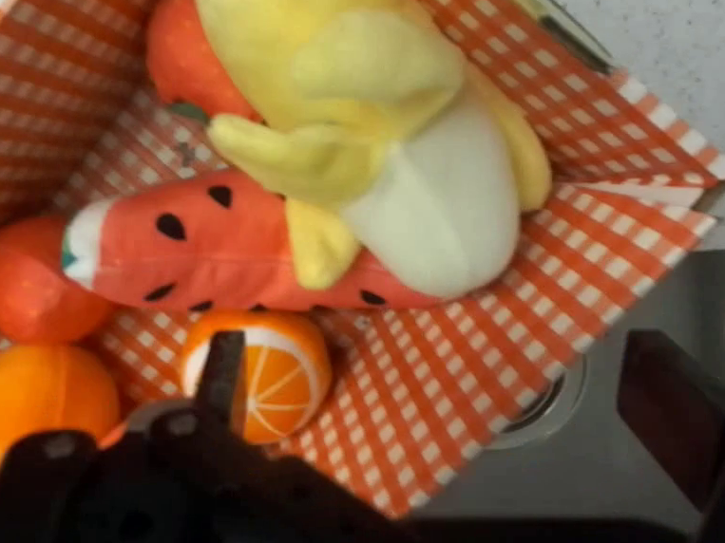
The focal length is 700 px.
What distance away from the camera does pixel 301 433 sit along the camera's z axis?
26.7 centimetres

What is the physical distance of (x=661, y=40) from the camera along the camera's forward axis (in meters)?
0.28

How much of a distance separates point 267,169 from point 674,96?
0.18 m

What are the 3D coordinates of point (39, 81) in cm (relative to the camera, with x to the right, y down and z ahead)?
(-9.7, -5.7, 20.1)

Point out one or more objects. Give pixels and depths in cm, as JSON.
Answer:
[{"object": "banana", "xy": [342, 65], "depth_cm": 17.2}, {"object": "orange slice", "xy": [283, 376], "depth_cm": 24.9}, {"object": "watermelon slice", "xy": [188, 238], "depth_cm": 21.5}]

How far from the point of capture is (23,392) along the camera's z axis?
0.800 ft

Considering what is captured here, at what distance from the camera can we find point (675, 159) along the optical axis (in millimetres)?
189

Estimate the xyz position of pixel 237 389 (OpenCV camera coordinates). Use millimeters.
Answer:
(-24, 22, 130)

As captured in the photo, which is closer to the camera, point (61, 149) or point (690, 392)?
point (690, 392)

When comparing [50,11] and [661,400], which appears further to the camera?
[50,11]

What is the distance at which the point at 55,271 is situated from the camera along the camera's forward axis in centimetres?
23.8

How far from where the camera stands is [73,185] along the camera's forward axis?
0.27 m

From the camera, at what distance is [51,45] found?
0.631 feet

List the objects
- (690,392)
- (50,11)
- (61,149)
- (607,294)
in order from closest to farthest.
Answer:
(690,392) → (50,11) → (607,294) → (61,149)

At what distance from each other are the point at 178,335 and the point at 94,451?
183 mm

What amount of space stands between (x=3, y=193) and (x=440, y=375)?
6.42 inches

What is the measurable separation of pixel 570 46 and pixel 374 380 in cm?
13.6

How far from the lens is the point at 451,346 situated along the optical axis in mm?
237
